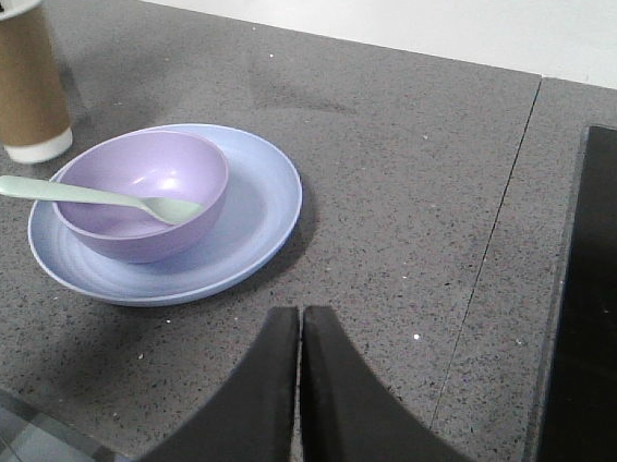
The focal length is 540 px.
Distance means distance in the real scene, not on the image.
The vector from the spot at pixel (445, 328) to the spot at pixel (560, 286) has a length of 9.8 centimetres.
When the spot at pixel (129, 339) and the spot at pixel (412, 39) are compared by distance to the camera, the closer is the spot at pixel (129, 339).
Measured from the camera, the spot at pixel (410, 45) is 69.4 centimetres away.
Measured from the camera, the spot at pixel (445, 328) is 38.2 centimetres away.
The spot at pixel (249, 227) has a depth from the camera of 44.7 centimetres.
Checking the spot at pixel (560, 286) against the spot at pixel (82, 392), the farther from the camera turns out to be the spot at pixel (560, 286).
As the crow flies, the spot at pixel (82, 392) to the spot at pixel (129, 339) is 4.4 centimetres.
